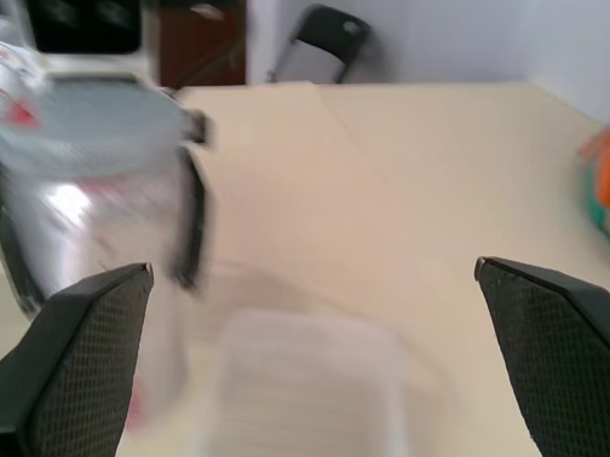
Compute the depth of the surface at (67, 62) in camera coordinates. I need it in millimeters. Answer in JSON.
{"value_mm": 175}
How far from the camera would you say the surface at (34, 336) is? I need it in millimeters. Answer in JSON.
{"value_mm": 65}
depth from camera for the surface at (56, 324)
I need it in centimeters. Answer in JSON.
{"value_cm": 6.6}
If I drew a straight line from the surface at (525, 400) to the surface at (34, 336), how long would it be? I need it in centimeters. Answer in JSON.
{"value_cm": 8.2}
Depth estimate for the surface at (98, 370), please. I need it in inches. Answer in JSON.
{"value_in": 2.8}
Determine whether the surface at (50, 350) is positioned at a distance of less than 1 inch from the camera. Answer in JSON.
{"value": false}
